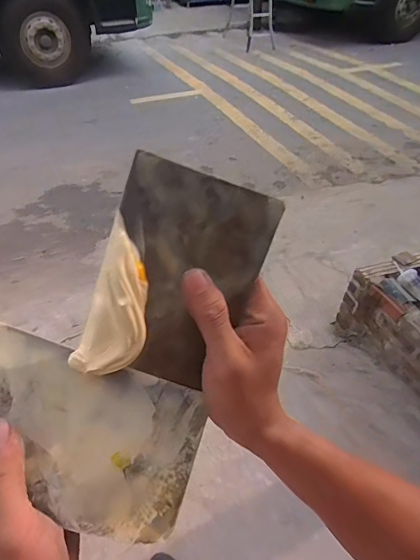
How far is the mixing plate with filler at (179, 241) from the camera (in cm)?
25.5
